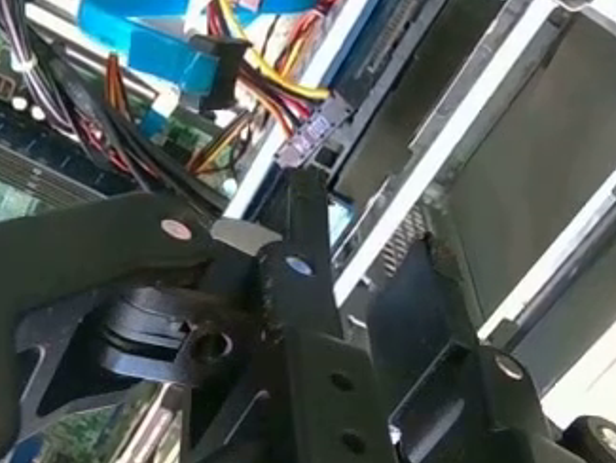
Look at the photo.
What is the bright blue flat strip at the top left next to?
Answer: It is next to a bundle of coloured wires, including yellow and red ones.
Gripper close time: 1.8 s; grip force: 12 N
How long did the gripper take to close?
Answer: The gripper took 1.8 s to close.
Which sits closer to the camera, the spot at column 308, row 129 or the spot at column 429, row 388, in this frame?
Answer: the spot at column 429, row 388
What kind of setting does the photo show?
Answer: It shows the inside of an open computer or similar electronics case, with wiring, circuit boards and metal rails.
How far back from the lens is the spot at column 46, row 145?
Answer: 337 millimeters
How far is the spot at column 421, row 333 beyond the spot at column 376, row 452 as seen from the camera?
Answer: 52 millimeters
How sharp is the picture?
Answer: The picture is somewhat soft and grainy, so fine details are hard to make out.
